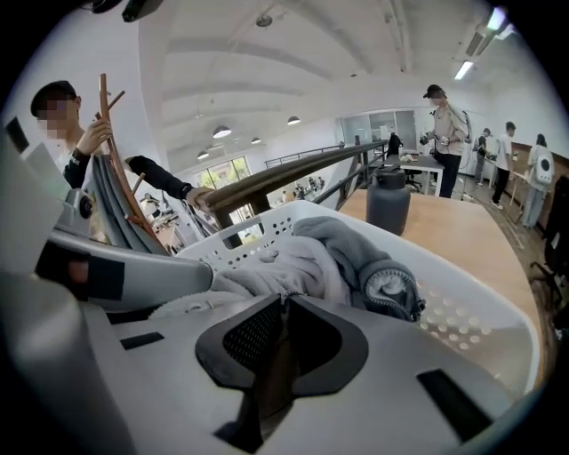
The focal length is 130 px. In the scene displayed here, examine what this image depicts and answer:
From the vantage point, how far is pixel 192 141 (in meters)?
4.194

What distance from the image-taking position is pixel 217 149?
5.081 m

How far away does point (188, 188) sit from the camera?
1.605 ft

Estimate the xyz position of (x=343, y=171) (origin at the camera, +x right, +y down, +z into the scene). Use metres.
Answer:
(1.843, -1.898, 3.864)

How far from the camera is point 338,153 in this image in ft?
2.481

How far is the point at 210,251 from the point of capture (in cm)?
21.9

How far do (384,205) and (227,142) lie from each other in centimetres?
680.7

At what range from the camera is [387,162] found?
1482 millimetres

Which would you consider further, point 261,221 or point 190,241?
point 190,241

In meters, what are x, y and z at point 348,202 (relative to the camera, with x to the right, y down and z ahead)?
(0.338, -0.155, 0.679)

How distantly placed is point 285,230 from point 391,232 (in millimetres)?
347

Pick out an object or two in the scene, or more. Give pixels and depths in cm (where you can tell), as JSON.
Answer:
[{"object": "basket wall", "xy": [480, 301]}, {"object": "darker grey garment", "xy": [382, 284]}, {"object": "dark bottle", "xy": [388, 200], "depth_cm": 31.1}, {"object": "pale cloth", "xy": [302, 262]}]

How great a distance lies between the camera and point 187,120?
113.19 inches

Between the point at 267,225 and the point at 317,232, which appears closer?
the point at 317,232

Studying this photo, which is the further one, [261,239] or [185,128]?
[185,128]

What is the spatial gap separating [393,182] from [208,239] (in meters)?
0.452

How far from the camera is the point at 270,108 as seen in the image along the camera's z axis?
14.687 ft

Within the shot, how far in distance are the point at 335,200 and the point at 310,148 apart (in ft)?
10.942
